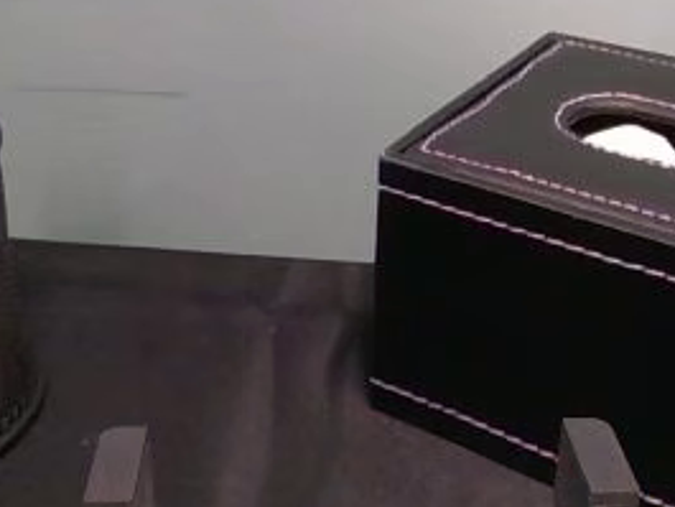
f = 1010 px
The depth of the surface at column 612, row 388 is 0.28 m.
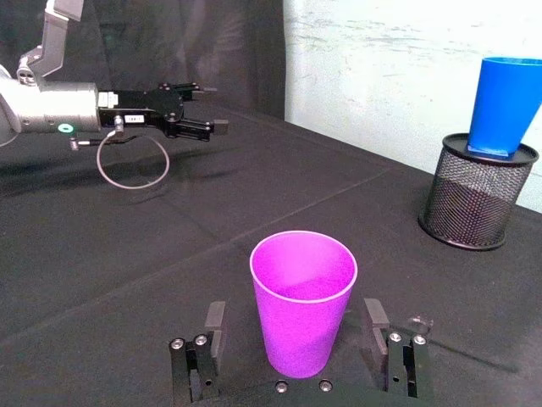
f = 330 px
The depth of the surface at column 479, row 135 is 0.33 m.
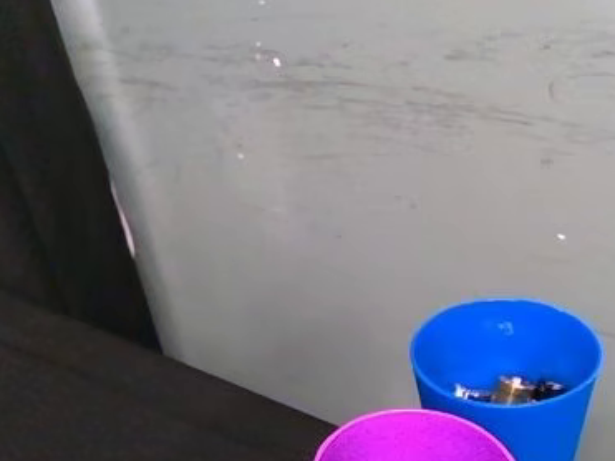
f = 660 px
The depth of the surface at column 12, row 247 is 0.81 m.
